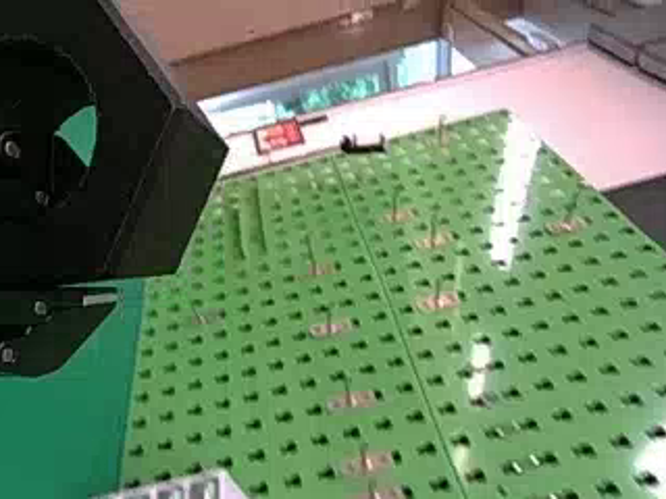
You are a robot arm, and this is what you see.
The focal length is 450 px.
Is the separation between the point at (436,190) and the camera under 2000 millimetres?
Answer: Yep
Is the separation between the point at (21,381) and the camera under 400 millimetres?
Answer: Nope
Is the separation between the point at (465,50) and the camera under 1300 millimetres?
Answer: Nope
Is the separation between the point at (496,129) and the camera under 500 millimetres?
Answer: Nope
